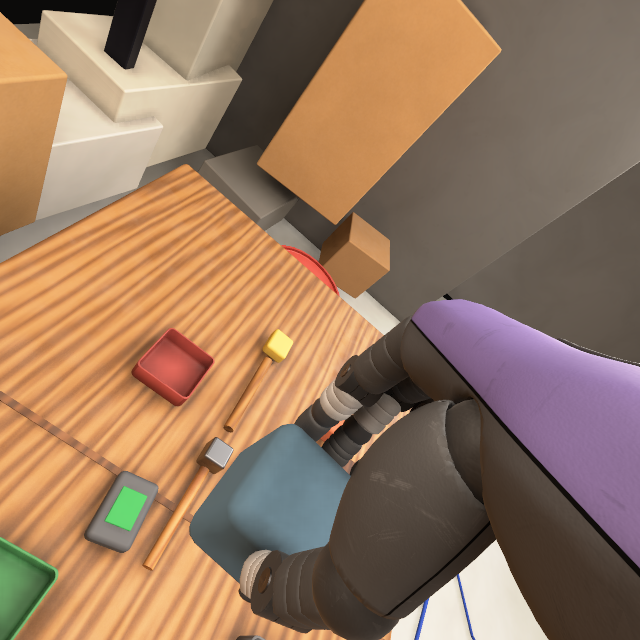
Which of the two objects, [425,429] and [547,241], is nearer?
[425,429]

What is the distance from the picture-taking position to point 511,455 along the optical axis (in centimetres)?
6.3

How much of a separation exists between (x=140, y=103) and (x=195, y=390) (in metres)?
1.100

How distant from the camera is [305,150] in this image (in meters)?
1.656

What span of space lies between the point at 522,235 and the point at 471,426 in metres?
2.335

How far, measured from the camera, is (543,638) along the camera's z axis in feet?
6.451

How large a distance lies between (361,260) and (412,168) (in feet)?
1.826

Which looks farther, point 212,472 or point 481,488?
point 212,472

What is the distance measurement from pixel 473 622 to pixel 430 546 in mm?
2216

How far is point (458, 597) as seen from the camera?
69.72 inches

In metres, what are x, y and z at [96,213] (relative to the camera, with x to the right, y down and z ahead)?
(-0.437, -0.208, 0.774)

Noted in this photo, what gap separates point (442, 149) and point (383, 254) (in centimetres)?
58.6

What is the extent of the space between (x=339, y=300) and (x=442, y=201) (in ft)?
4.287

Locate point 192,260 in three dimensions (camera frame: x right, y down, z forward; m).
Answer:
(-0.277, -0.129, 0.862)

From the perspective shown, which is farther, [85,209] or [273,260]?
[85,209]

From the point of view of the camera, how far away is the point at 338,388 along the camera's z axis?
160mm

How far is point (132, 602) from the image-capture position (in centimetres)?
50.5

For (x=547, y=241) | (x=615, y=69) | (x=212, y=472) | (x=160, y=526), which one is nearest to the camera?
(x=160, y=526)

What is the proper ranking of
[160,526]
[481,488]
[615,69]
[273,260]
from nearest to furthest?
[481,488], [160,526], [273,260], [615,69]

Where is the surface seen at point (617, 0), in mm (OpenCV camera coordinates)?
(1124, -1207, 1496)

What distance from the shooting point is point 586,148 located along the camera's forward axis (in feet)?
5.903

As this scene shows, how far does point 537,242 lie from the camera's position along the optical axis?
2935 mm

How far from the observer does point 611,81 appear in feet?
5.374
